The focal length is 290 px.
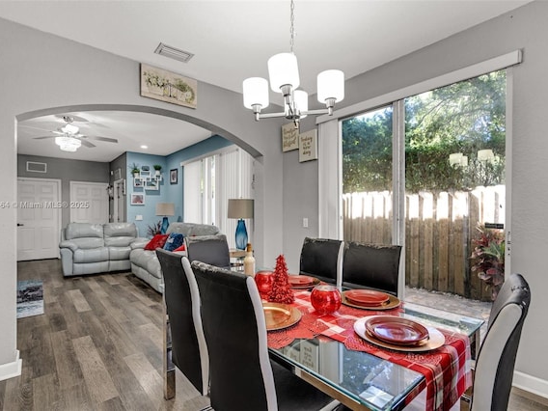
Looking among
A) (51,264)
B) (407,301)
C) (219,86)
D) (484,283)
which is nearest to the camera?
(484,283)

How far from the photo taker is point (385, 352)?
3.36ft

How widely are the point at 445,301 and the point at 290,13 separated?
8.70ft

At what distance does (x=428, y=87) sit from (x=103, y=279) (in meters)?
5.62

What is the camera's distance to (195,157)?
6101mm

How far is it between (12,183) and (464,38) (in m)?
3.66

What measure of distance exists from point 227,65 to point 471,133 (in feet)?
7.39

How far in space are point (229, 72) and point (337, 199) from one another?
1776 mm

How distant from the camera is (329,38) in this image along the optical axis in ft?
7.67

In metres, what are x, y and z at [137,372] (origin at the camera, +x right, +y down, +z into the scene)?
(-1.03, 1.26, 2.16)

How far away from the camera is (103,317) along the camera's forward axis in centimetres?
326

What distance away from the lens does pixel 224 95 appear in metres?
3.33

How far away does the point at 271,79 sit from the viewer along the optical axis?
58.8 inches

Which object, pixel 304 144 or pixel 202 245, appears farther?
pixel 304 144

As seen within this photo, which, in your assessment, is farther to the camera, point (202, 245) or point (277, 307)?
point (202, 245)

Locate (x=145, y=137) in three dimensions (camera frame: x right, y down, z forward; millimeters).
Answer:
(-2551, -1346, 5659)

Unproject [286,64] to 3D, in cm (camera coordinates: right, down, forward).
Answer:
(6, -72, 145)

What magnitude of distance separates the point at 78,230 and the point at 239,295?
5904 mm

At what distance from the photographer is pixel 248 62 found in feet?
8.94

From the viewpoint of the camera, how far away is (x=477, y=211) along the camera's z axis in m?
2.30

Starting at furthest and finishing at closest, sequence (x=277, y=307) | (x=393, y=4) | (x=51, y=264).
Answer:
(x=51, y=264) → (x=393, y=4) → (x=277, y=307)

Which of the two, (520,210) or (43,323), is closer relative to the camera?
(520,210)

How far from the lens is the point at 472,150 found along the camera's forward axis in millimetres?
2327
